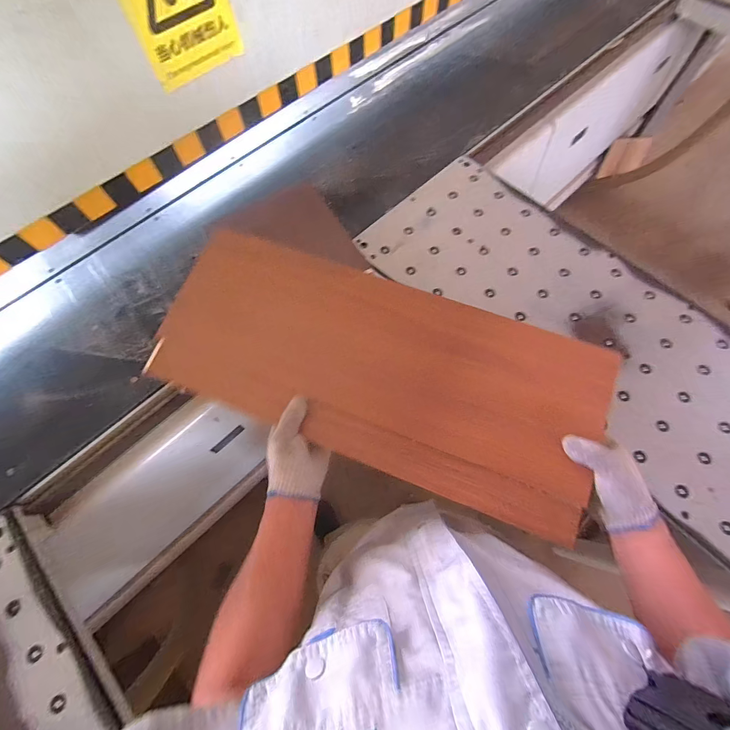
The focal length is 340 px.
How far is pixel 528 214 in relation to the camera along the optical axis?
0.78m

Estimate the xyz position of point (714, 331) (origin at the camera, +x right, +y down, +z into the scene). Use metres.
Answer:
(0.697, -0.068, 0.681)

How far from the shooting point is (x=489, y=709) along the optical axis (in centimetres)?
18.1

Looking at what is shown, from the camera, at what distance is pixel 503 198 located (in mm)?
801

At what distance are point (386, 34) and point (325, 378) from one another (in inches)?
33.35

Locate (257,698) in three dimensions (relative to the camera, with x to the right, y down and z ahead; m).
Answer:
(-0.084, 0.259, 0.265)

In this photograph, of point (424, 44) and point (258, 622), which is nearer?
point (258, 622)

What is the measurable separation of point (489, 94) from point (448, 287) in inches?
25.05

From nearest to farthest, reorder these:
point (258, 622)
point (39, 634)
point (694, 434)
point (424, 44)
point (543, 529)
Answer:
1. point (258, 622)
2. point (543, 529)
3. point (39, 634)
4. point (694, 434)
5. point (424, 44)

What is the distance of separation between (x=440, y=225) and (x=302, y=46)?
0.41m

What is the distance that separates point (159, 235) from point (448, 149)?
2.320ft

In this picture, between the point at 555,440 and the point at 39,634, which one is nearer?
the point at 555,440

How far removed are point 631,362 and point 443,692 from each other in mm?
671

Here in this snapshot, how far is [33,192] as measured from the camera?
20.62 inches

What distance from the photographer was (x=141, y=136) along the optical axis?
0.57m

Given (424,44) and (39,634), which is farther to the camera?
(424,44)

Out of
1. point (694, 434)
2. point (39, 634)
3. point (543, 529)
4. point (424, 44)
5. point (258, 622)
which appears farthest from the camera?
point (424, 44)

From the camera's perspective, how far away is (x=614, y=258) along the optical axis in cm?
72.8

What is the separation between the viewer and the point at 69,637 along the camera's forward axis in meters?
0.50

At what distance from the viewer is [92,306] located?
0.70m

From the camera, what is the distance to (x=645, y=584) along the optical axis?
410mm

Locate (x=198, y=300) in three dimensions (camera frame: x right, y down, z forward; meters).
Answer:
(-0.262, -0.101, 0.538)

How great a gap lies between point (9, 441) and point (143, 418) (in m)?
0.24
